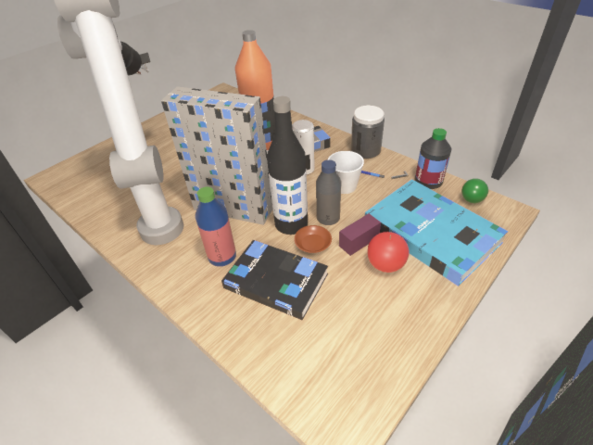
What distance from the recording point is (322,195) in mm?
855

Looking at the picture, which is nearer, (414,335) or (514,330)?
(414,335)

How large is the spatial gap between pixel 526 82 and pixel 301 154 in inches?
65.99

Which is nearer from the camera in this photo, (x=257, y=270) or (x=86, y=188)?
(x=257, y=270)

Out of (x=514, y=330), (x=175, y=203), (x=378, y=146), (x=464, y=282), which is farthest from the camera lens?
(x=514, y=330)

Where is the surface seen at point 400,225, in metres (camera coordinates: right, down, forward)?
(0.219, 0.007, 0.854)

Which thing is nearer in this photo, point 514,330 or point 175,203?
point 175,203

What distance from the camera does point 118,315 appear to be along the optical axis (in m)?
1.79

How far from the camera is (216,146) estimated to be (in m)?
0.81

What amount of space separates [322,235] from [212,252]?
237mm

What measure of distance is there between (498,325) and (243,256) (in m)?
1.30

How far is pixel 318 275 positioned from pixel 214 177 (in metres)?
0.31

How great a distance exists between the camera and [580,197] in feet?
7.17

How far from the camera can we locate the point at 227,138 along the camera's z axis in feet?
2.57

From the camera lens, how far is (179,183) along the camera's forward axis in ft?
3.44

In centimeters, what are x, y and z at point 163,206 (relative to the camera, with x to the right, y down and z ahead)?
(-28.2, -3.4, 86.3)

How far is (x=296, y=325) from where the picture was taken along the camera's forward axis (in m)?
0.73

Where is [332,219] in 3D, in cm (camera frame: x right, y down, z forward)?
(7.9, -0.7, 90.1)

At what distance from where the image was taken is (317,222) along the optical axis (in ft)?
3.02

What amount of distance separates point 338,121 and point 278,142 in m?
2.20

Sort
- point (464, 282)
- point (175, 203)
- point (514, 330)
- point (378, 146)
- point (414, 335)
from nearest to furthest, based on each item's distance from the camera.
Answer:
point (414, 335) → point (464, 282) → point (175, 203) → point (378, 146) → point (514, 330)

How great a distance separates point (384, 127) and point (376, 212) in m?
2.04

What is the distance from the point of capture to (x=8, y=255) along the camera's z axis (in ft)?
5.00
